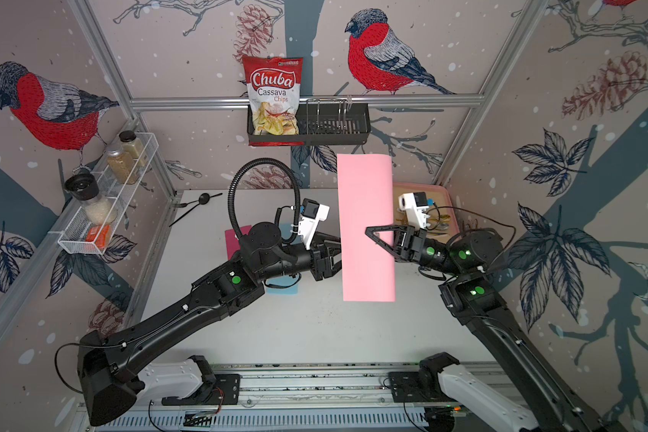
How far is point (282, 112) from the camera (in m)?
0.86
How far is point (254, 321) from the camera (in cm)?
86.7
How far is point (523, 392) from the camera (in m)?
0.44
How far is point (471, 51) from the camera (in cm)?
86.0
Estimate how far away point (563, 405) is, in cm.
39.6
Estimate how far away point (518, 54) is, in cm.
82.1
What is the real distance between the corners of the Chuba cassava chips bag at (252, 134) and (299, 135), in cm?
15.0
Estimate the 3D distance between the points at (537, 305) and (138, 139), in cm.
124.4
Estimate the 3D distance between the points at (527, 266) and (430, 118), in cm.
59.1
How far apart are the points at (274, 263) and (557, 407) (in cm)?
46.1
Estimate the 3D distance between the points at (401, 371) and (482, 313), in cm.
38.8
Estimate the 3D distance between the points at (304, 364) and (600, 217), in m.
0.80
